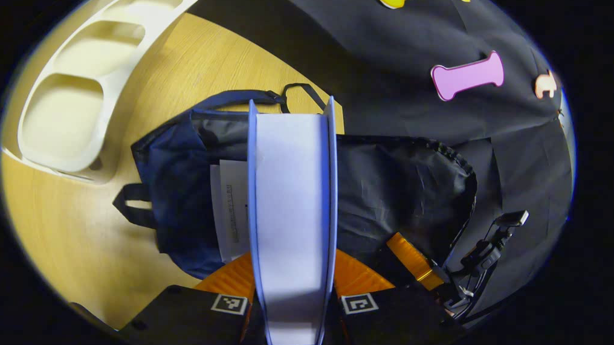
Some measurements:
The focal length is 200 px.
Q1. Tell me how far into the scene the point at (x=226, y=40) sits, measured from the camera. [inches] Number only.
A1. 12.6

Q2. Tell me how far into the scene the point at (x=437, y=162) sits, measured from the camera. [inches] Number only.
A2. 7.4

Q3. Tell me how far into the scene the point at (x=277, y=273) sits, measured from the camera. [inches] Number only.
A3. 3.7

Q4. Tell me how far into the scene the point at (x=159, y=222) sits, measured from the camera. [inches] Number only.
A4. 7.2

